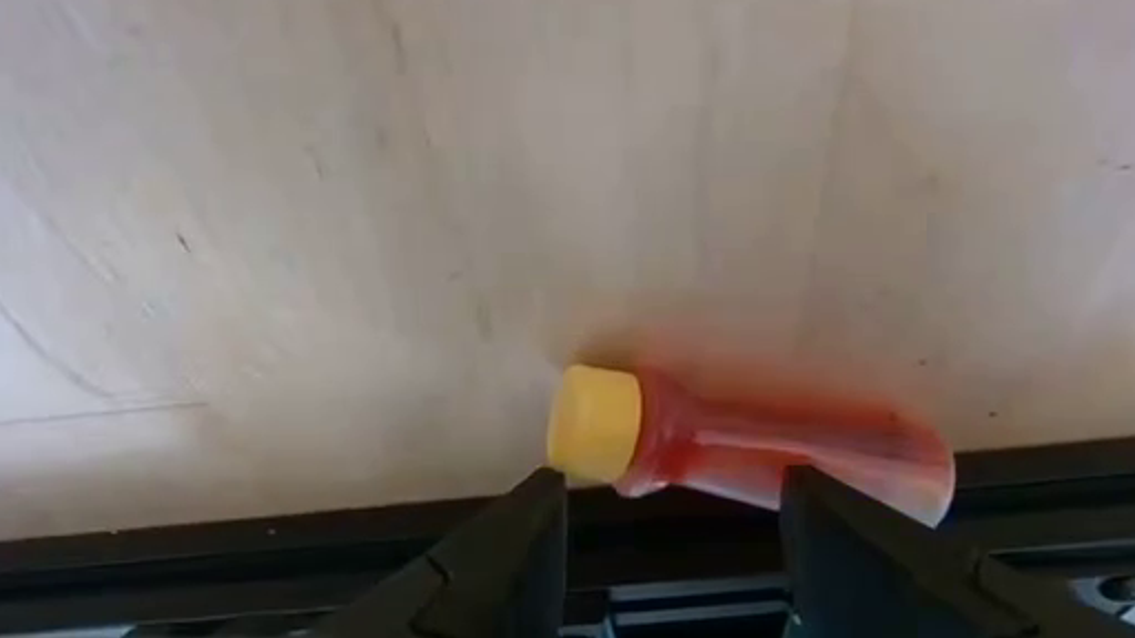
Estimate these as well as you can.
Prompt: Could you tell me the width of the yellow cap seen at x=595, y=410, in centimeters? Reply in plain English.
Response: A gripper closing on the yellow cap seen at x=595, y=410 needs an opening of about 1.3 cm.

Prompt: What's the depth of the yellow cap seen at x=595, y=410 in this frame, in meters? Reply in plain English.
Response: In this image, the depth of the yellow cap seen at x=595, y=410 is roughly 0.103 m.

